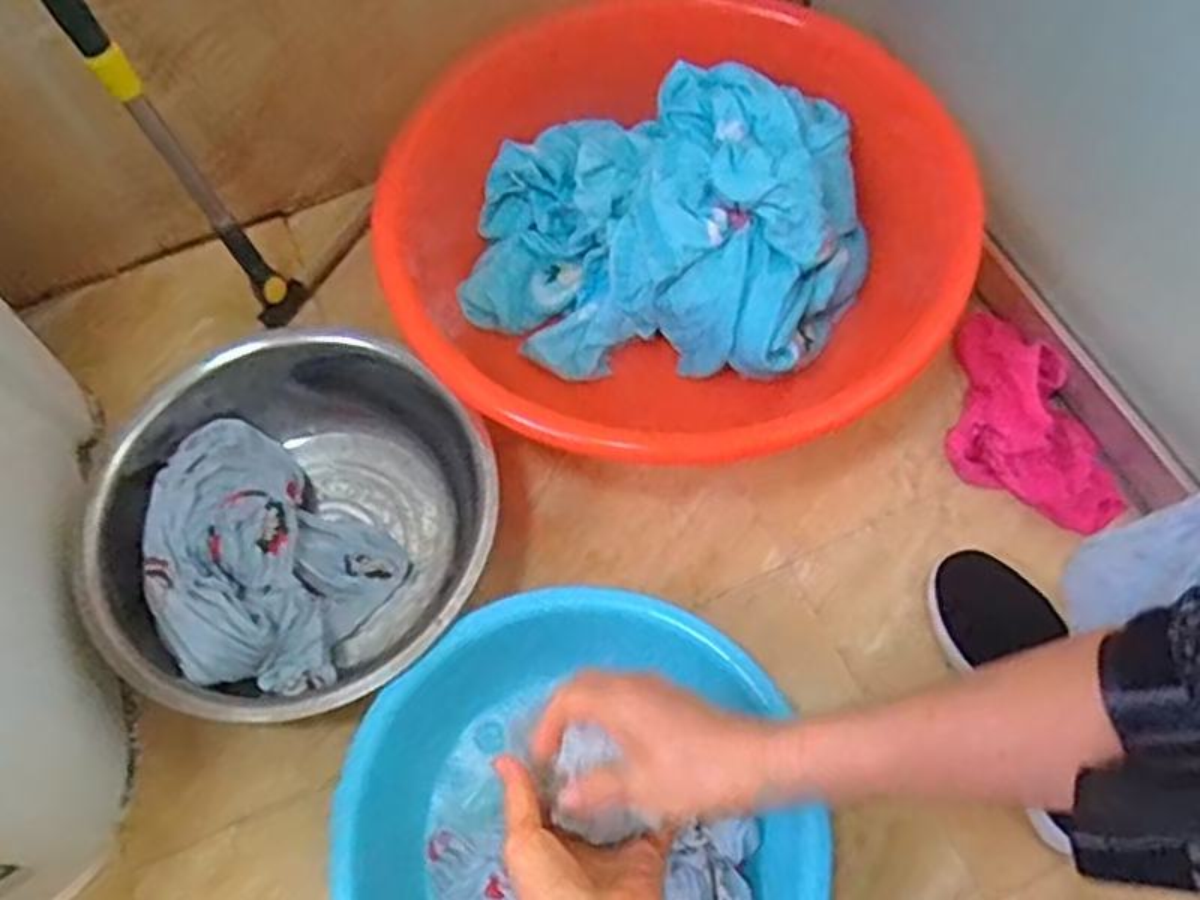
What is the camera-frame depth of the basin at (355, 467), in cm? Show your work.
Edge pixels: (83, 525), (498, 525)
Actual size across the line of sight ≈ 36.1 cm
Size in pixels = 498 - 83 = 415 px
Focal length ≈ 920 px
Depth = focal length × actual size / size in pixels = 920 × 36.1 / 415 = 80.0 cm
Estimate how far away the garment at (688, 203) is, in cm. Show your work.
Edge pixels: (476, 226), (865, 226)
Actual size across the line of sight ≈ 38.2 cm
Size in pixels = 865 - 476 = 389 px
Depth = focal length × actual size / size in pixels = 920 × 38.2 / 389 = 90.3 cm
